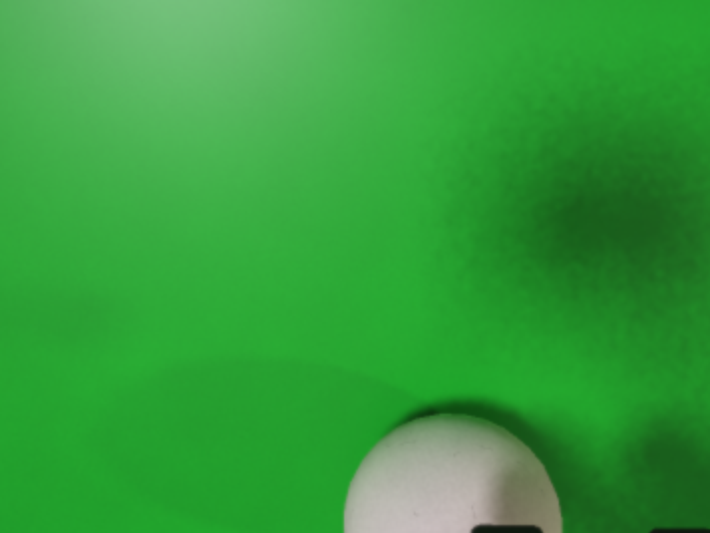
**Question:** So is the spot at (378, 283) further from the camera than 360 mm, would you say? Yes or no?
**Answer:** No.

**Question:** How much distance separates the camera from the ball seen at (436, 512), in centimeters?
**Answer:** I'd say 11.9 cm.

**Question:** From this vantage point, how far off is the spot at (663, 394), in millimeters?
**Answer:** I'd say 150 mm.

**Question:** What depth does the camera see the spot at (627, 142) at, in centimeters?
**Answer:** 13.8 cm or so.

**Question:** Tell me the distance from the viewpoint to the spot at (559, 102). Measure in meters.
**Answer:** Approximately 0.137 m.

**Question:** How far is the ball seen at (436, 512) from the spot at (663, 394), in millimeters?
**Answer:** About 60 mm, straight-line.

